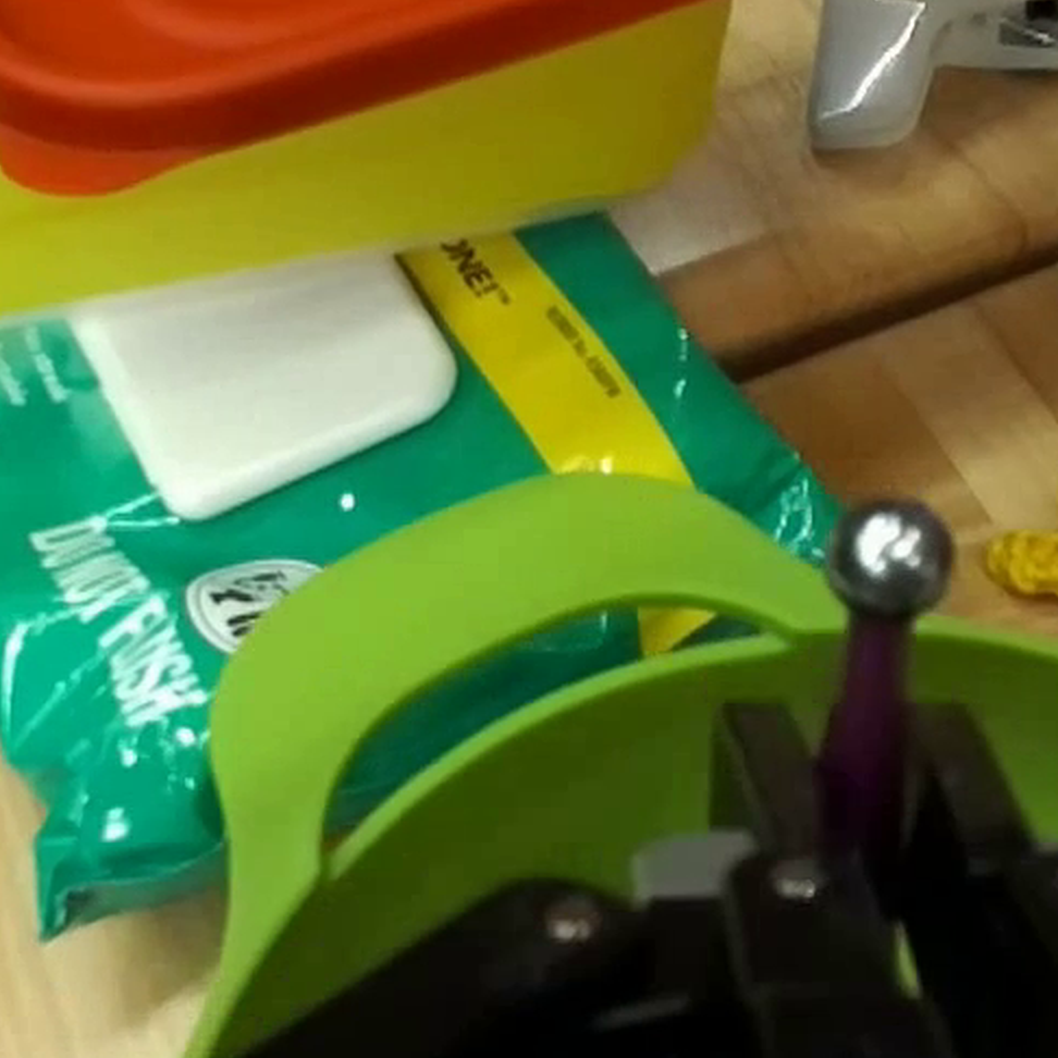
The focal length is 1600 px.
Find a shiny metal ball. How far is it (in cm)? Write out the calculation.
Location: (891, 549)
Opposite edges: (831, 548), (951, 567)
Size in pixels = √((951 − 831)² + (567 − 548)²) = 121 px
Physical size ≈ 1.1 cm
Depth = focal length × physical size / size in pixels = 1600 × 1.1 / 121 = 14.5 cm
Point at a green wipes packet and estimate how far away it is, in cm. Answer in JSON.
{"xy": [107, 599], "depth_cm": 28.1}
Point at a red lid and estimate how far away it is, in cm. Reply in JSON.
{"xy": [177, 11], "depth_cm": 23.9}
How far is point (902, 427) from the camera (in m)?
0.35
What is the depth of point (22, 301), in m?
0.29
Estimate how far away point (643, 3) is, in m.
0.23
